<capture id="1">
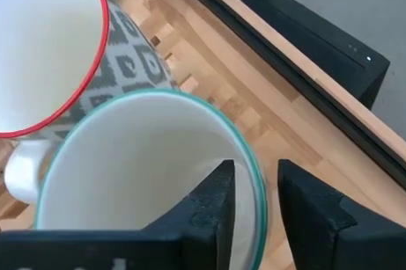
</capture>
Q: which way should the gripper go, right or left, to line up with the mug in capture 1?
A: Left
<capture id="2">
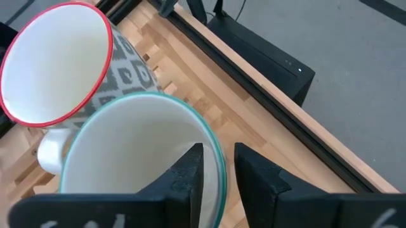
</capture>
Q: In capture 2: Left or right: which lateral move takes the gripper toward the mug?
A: Left
